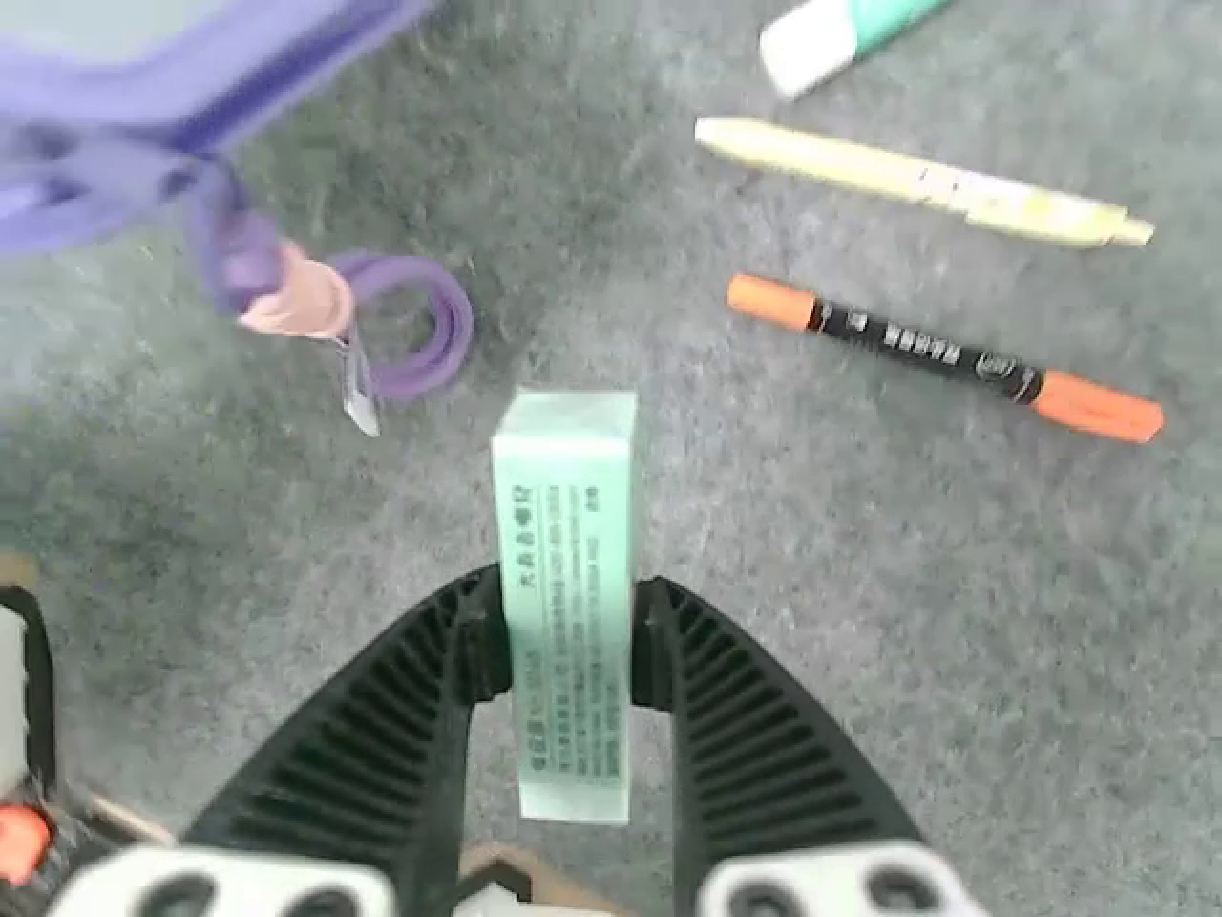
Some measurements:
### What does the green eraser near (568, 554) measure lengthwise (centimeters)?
I'd put the green eraser near (568, 554) at 6.6 cm.

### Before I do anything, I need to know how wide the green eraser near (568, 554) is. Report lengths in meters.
Looks like 0.018 m.

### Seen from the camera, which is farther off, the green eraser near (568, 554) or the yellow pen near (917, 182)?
It would be the yellow pen.

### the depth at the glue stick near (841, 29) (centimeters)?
Roughly 26.0 cm from the viewpoint.

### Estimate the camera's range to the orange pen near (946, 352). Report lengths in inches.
About 10.6 in from the camera.

